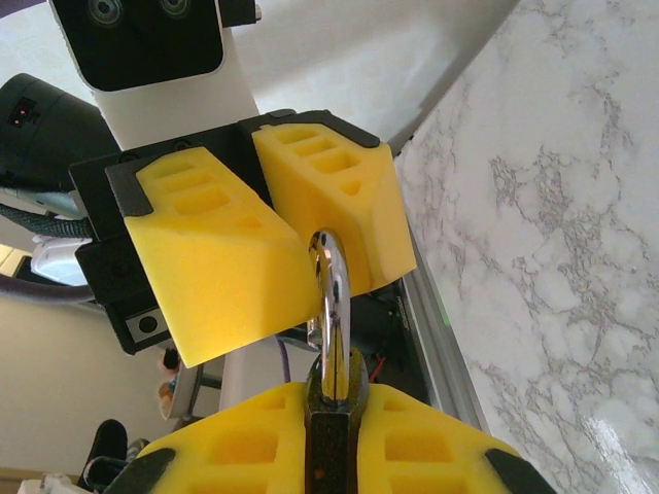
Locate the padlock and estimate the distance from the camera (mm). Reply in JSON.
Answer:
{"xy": [332, 458], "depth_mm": 69}

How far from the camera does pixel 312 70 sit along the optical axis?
0.554 m

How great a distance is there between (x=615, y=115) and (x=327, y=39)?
0.363m

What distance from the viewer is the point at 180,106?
0.436ft

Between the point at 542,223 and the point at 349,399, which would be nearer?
the point at 349,399

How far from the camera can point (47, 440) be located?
7.016 feet

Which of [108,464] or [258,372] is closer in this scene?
[258,372]

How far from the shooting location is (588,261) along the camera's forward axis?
273 mm

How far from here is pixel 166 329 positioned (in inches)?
5.67

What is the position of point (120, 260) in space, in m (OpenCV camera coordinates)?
(-0.066, 0.003, 0.128)

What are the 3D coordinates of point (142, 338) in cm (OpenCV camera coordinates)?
(-6.5, 3.0, 14.0)

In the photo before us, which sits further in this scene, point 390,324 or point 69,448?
point 69,448

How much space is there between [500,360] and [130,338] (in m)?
0.265

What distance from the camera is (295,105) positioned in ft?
1.922

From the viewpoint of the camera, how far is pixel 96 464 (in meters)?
1.320

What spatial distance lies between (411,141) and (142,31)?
1.551 feet

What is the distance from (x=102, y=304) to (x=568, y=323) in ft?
0.901

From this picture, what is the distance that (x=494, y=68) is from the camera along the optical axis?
0.443m
